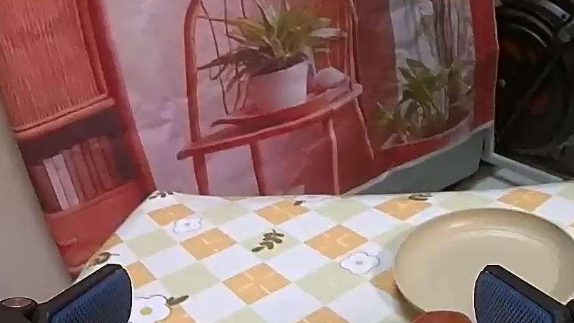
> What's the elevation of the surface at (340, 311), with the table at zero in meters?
0.000
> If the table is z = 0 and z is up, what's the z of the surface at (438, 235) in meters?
0.016
